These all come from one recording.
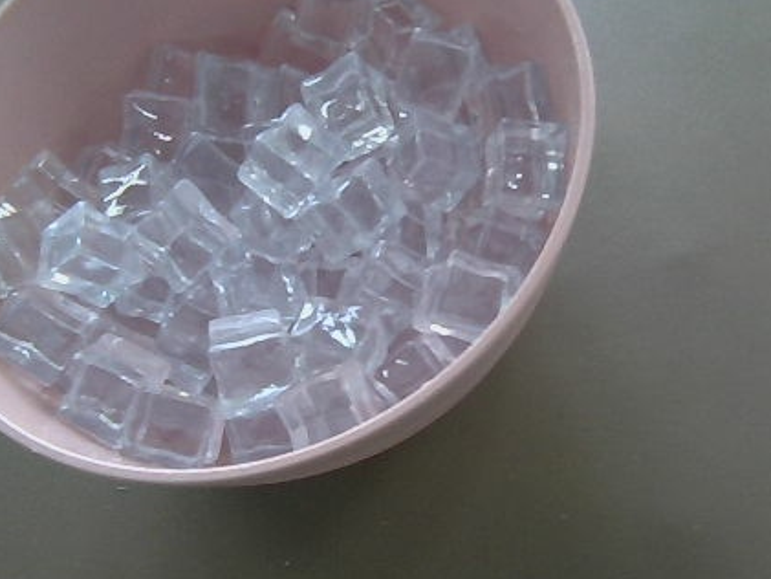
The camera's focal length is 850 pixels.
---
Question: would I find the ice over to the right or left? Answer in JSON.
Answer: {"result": "left"}

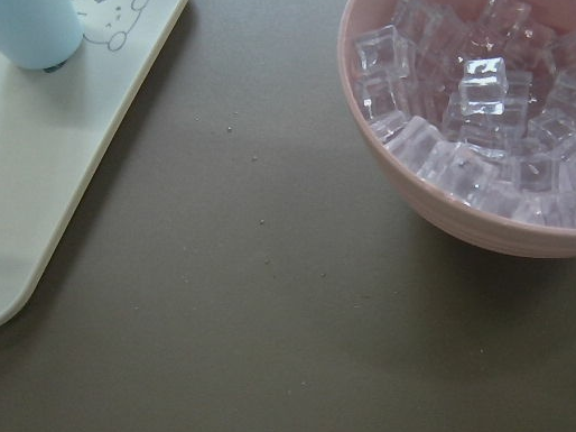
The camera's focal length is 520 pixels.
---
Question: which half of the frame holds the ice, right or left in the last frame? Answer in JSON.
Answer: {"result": "right"}

